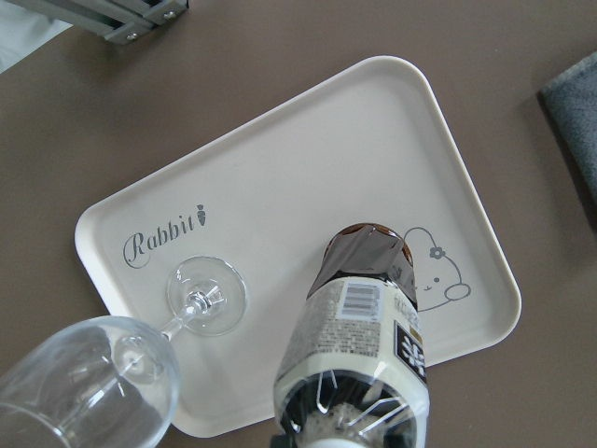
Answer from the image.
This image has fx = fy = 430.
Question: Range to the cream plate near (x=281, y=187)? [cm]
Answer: ~32.8 cm.

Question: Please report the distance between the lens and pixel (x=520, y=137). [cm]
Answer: ~29.2 cm.

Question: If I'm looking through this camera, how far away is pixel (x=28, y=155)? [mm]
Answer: ~365 mm.

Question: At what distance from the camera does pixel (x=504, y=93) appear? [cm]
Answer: ~28.8 cm.

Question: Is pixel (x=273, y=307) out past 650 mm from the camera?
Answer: No.

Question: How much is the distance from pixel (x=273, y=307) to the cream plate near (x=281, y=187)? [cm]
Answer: ~9.9 cm.

